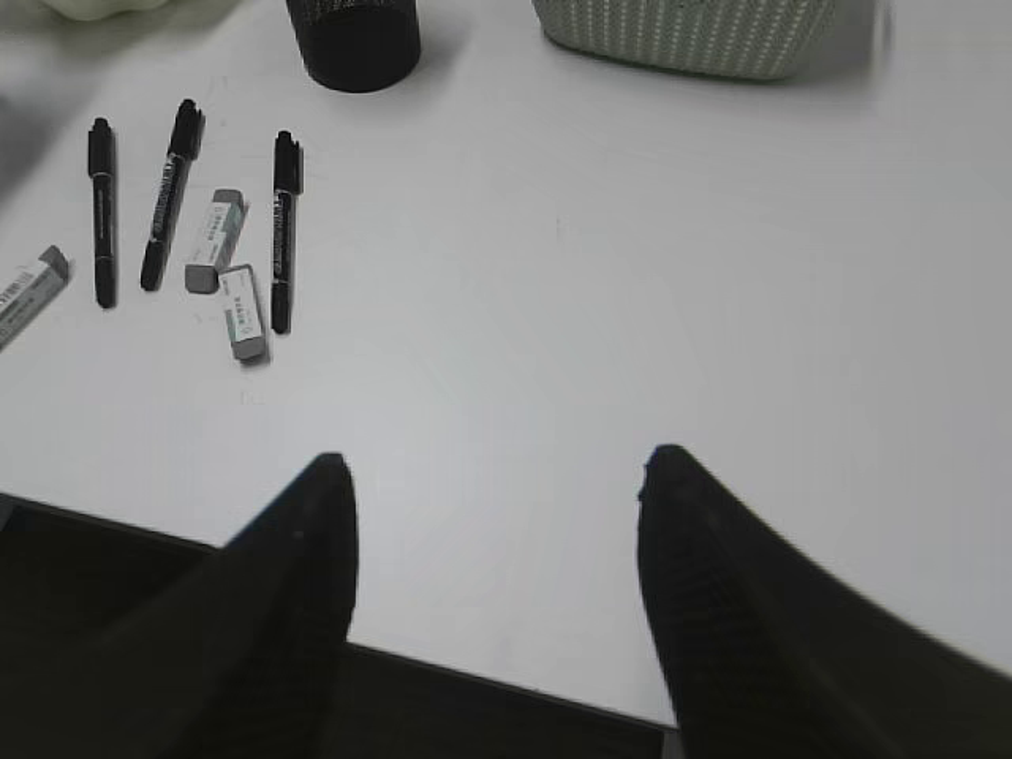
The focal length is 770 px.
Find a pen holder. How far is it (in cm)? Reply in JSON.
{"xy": [359, 46], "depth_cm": 45.8}
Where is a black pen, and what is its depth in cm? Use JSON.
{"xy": [181, 154], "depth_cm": 44.5}
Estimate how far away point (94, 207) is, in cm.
43.3
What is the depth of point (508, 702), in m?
0.325
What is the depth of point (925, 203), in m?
0.419
